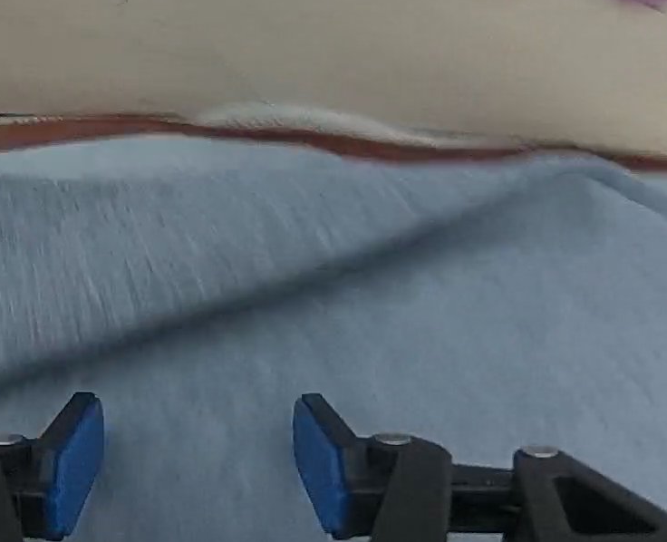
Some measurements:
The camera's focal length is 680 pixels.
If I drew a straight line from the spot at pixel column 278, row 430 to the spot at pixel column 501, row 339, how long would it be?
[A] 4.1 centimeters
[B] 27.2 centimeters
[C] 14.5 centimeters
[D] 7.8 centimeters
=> [D]
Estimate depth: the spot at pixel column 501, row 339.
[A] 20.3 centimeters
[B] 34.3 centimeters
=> [A]
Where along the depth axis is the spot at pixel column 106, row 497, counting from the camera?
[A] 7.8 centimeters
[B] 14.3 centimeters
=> [B]
